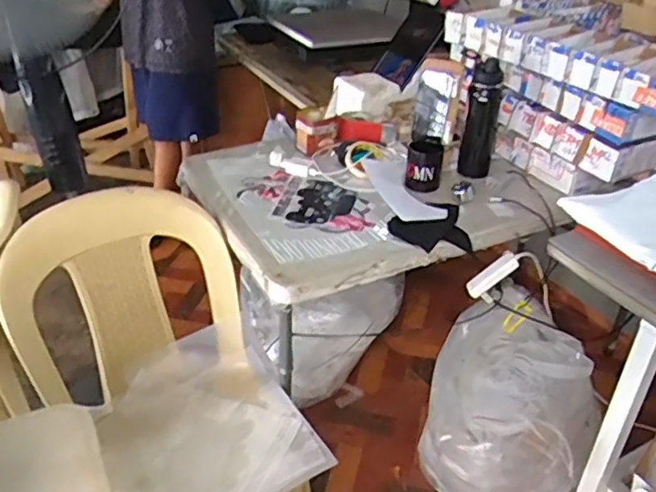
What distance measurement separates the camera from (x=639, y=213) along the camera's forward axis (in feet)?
3.506

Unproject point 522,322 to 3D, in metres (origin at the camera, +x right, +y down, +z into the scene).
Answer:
(0.492, 0.193, 1.560)

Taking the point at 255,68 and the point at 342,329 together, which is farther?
the point at 255,68

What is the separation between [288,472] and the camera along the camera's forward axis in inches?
45.63

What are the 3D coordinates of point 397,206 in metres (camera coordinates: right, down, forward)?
(0.154, -0.088, 1.378)

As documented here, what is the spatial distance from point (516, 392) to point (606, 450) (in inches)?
9.59

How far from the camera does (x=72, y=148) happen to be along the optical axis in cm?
140.9

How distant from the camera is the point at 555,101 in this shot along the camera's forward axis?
143.3cm

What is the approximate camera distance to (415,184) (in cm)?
147.3

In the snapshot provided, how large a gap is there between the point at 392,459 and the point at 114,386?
790 millimetres

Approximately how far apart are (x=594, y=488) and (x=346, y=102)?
1210 millimetres

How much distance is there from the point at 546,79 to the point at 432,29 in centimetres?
45.5

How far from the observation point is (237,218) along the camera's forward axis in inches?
52.83

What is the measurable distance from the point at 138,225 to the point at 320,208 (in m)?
0.389

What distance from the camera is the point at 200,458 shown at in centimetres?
120.7

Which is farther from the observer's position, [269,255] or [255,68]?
[255,68]

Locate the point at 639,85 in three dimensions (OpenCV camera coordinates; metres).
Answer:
(0.640, -0.331, 1.260)

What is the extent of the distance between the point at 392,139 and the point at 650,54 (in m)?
0.650

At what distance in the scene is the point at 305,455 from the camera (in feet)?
3.886

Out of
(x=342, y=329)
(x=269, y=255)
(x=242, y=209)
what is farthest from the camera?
(x=342, y=329)

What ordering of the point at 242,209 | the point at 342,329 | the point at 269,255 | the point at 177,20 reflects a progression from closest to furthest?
the point at 269,255 < the point at 242,209 < the point at 342,329 < the point at 177,20

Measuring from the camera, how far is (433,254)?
1282mm

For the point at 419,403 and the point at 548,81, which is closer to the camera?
the point at 548,81
